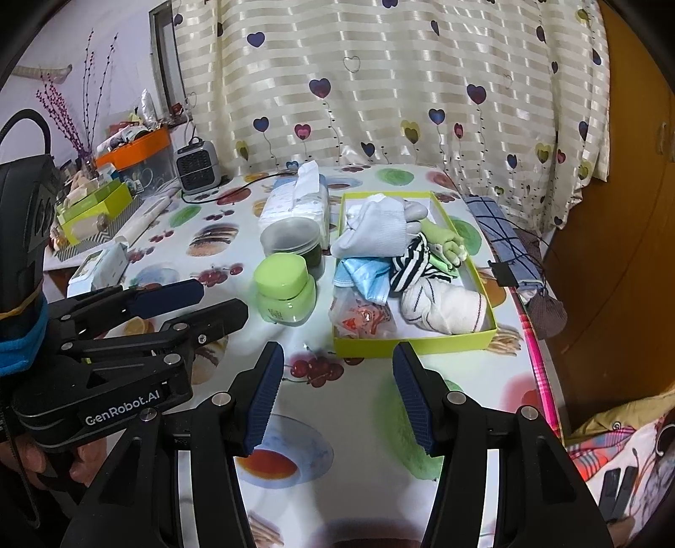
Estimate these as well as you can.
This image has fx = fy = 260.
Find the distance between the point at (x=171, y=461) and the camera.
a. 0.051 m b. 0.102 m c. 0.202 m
a
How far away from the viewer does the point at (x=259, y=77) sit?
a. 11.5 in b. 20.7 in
b
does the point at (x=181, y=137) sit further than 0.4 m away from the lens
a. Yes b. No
a
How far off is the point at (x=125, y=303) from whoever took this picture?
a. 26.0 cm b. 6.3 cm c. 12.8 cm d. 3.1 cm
c
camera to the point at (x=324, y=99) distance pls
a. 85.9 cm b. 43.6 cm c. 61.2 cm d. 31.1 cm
c
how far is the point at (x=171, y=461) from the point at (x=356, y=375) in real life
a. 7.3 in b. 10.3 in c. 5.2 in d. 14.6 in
a
